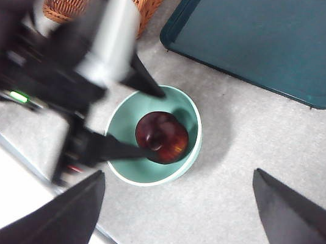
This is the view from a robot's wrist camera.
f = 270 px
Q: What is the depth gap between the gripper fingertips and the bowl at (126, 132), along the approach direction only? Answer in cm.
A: 21.9 cm
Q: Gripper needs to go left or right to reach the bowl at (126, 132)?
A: left
